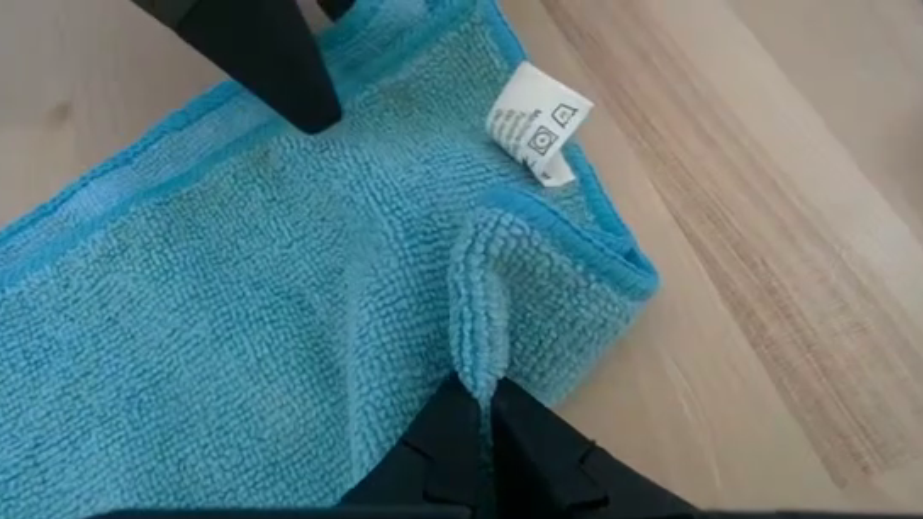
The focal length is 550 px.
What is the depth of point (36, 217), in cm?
15.2
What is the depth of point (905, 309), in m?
0.12
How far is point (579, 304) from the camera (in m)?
0.12
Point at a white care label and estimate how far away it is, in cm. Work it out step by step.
Pixel: (533, 122)
Opposite edges: (521, 162), (566, 86)
Apparent size = sqrt((566 - 521)^2 + (162 - 86)^2) = 88 px
Physical size ≈ 2.0 cm
Distance from the camera = focal length * physical size / apparent size = 550 * 2.0 / 88 = 12.5 cm
